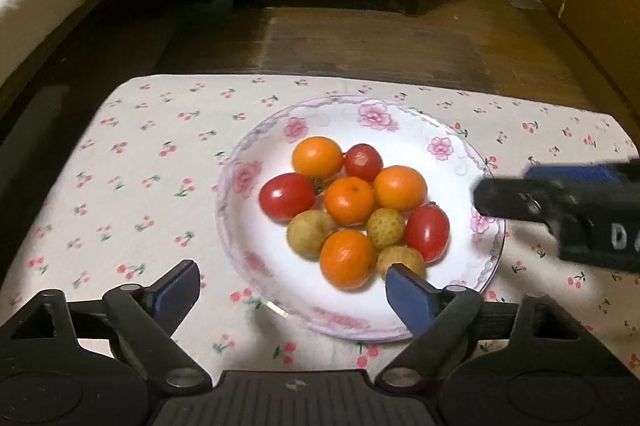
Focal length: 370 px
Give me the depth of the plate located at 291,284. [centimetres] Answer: 21.0
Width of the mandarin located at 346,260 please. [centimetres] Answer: 3.1
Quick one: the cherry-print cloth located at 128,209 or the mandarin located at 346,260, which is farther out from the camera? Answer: cherry-print cloth
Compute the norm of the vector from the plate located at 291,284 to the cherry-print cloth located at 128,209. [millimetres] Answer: 138
